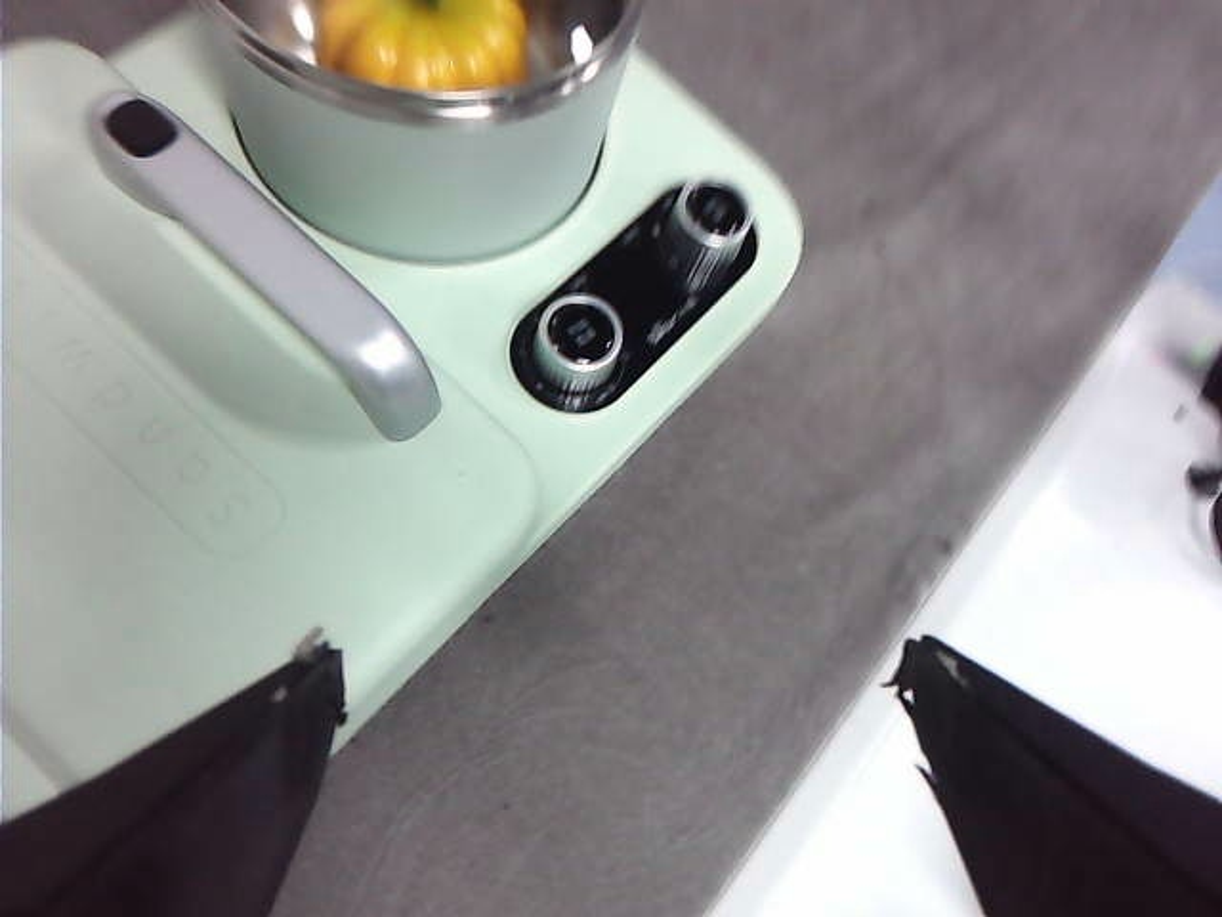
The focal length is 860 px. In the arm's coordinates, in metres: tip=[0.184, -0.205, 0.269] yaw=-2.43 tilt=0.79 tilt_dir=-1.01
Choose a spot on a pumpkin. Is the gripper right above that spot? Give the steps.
Pumpkin: pixel (430, 46)
Spot straight below the gripper: (533, 787)
Gap right in the image ≈ -0.054 m
Gap up in the image ≈ 0.238 m
Image right, in the arm's axes = (cos(yaw), sin(yaw)) = (cos(-2.43), sin(-2.43)) = (-0.757, -0.653)
Image up, in the arm's axes = (-sin(yaw), cos(yaw)) = (0.653, -0.757)
Move = gap right × image right + gap up × image up = -0.054 × (-0.757, -0.653) + 0.238 × (0.653, -0.757) = (0.196, -0.145) m
Target = tip + move = (0.184, -0.205) + (0.196, -0.145) = (0.380, -0.350) m
Length of the move = √(0.196² + (-0.145)²) = 0.244 m
Lined up (within 0.02 m)? 0.244 ≥ 0.02, so no
